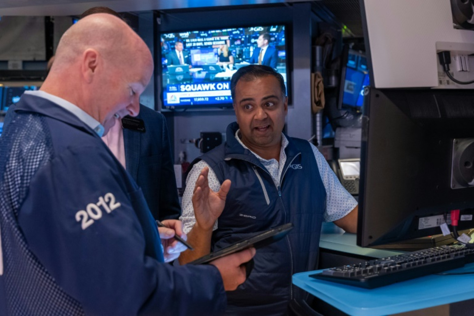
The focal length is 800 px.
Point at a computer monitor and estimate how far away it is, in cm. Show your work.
Position in the image: (352, 79)
Opposite edges: (350, 108), (354, 50)
Apparent span = sqrt((354 - 350)^2 + (108 - 50)^2) = 58 px
Real span: about 30.4 cm
Distance from the camera = focal length * real span / apparent span = 800 * 30.4 / 58 = 419.3 cm
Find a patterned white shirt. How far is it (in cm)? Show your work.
Position in the image: (275, 170)
Opposite edges: (186, 187), (342, 185)
Apparent span = sqrt((342 - 186)^2 + (187 - 185)^2) = 156 px
Real span: about 49.6 cm
Distance from the camera = focal length * real span / apparent span = 800 * 49.6 / 156 = 254.4 cm
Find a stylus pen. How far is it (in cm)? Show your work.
Position in the image: (176, 237)
Opposite edges: (156, 221), (193, 249)
Apparent span = sqrt((193 - 156)^2 + (249 - 221)^2) = 46 px
Real span: about 11.6 cm
Distance from the camera = focal length * real span / apparent span = 800 * 11.6 / 46 = 201.7 cm
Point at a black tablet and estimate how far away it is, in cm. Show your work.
Position in the image: (248, 243)
Opposite edges: (191, 263), (292, 227)
Apparent span = sqrt((292 - 191)^2 + (263 - 227)^2) = 107 px
Real span: about 24.3 cm
Distance from the camera = focal length * real span / apparent span = 800 * 24.3 / 107 = 181.7 cm
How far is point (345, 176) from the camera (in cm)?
332.2
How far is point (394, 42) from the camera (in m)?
1.938
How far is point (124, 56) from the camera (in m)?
1.776
